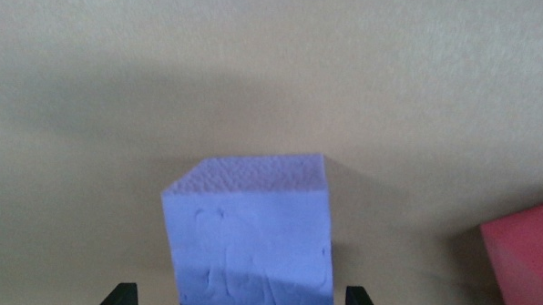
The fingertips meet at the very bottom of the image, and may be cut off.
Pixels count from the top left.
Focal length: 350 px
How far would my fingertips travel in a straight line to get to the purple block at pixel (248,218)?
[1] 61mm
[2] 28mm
1
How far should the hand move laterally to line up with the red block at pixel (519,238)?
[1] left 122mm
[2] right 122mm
2
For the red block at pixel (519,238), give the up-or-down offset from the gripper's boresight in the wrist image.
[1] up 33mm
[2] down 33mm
1
